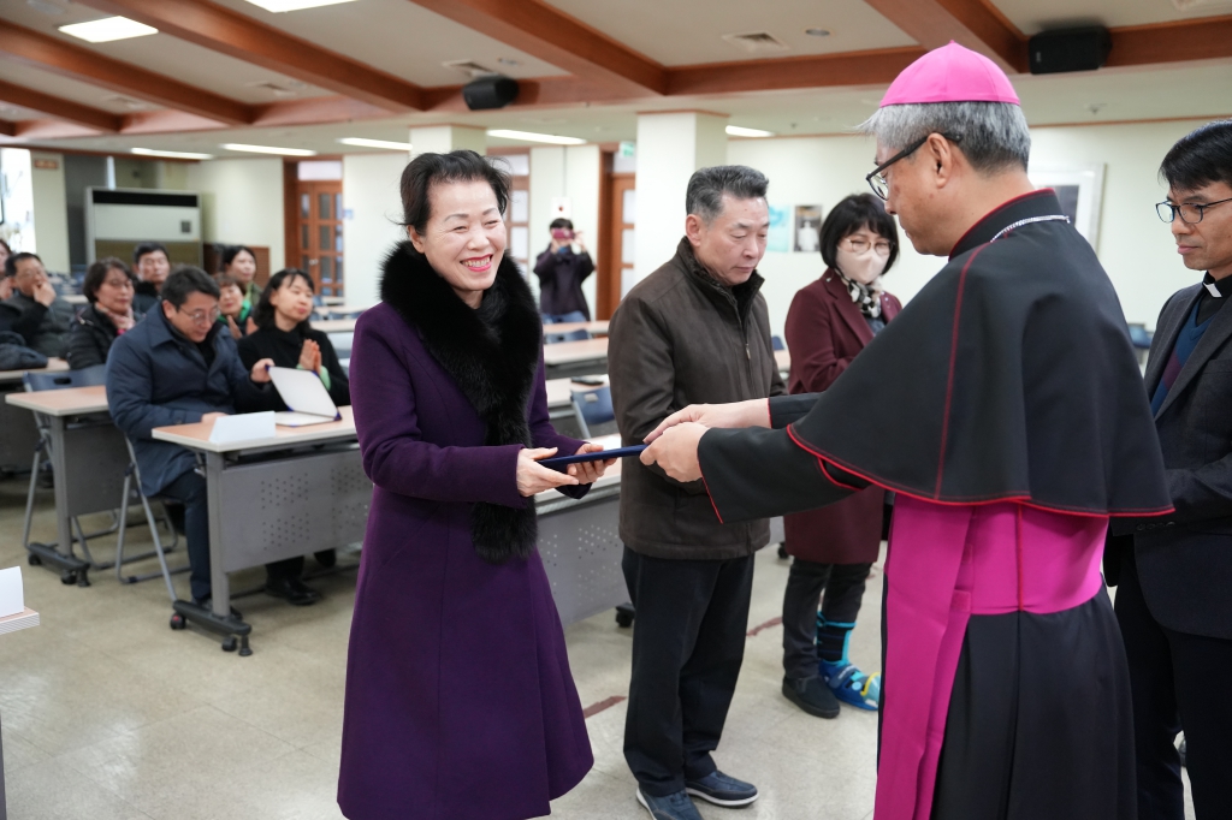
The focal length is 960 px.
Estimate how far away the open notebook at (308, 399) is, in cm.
421.1
